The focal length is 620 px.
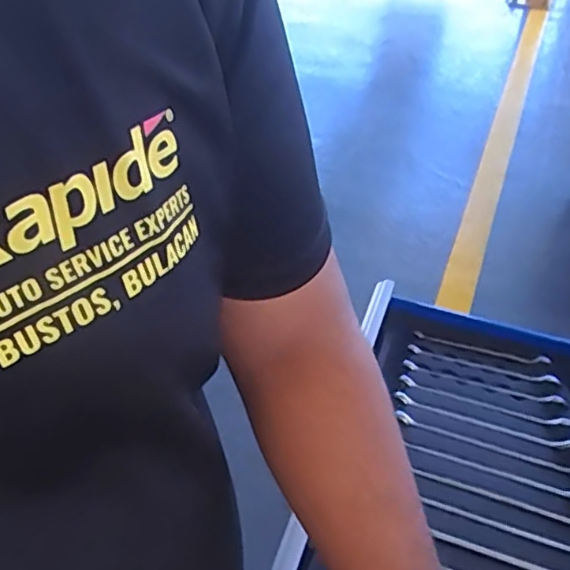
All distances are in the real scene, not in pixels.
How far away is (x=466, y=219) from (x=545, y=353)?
5.213 ft

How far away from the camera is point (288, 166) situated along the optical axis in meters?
0.331

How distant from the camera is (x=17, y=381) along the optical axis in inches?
7.77

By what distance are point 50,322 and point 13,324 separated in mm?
11

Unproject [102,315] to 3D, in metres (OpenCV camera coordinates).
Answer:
(-0.062, 0.010, 0.207)

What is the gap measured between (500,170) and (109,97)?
2354mm

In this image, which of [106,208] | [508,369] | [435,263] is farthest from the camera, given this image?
[435,263]

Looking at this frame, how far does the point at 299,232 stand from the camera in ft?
1.122

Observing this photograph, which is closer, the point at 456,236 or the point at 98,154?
the point at 98,154

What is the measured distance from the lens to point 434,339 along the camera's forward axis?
0.714m

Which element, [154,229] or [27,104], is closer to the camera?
[27,104]

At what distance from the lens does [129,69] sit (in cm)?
19.9

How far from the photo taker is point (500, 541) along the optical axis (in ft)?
1.830

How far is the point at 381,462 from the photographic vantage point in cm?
36.5

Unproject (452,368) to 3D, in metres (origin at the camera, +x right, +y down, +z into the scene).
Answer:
(0.188, 0.093, 0.691)

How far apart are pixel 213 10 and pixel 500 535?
0.519m

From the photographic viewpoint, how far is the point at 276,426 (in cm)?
38.4

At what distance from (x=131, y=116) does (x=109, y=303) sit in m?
0.063

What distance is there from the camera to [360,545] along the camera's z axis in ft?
1.194

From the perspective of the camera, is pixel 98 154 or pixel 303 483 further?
pixel 303 483

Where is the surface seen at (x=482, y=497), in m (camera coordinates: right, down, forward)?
(0.187, 0.201, 0.585)

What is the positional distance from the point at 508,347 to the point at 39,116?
63.6 cm

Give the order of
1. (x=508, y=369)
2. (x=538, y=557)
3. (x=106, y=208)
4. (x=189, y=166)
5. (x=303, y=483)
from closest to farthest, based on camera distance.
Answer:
(x=106, y=208), (x=189, y=166), (x=303, y=483), (x=538, y=557), (x=508, y=369)
